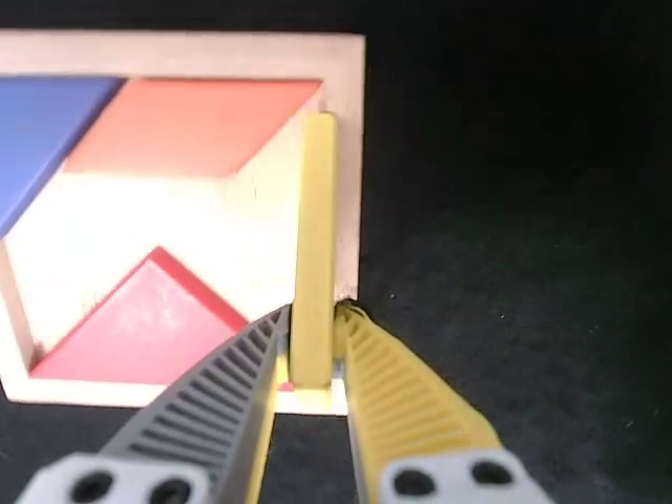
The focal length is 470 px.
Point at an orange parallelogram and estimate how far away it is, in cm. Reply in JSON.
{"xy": [190, 126], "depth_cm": 13.9}
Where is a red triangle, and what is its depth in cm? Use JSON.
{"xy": [148, 320], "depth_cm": 16.6}
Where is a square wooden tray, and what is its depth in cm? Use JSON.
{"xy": [347, 63], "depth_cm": 12.8}
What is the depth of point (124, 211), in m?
0.152
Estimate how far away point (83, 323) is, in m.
0.170
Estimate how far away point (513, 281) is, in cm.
15.2
